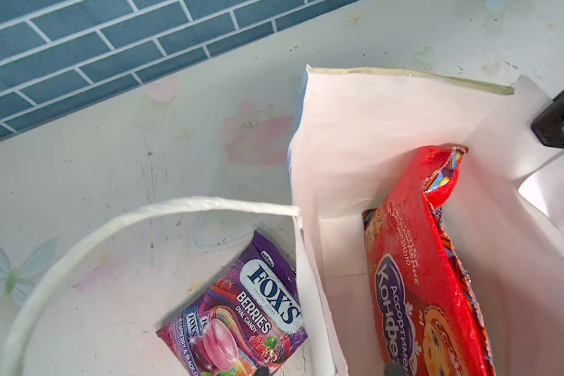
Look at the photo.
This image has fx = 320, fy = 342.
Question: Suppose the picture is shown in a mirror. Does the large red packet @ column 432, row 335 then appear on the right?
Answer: no

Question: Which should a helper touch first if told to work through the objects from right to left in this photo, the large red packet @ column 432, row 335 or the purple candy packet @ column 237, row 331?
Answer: the large red packet

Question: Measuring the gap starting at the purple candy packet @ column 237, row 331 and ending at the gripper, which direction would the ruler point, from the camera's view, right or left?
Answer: right

